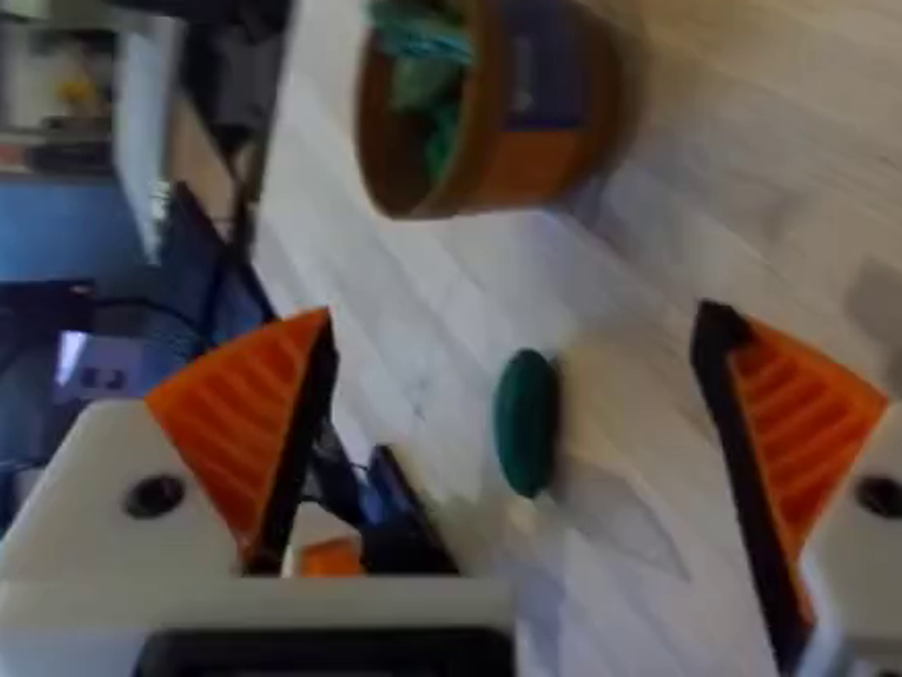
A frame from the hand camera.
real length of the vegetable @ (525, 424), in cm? 8.7 centimetres
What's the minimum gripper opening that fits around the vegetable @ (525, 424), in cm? 3.8 centimetres
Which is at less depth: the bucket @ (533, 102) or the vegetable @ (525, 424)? the bucket
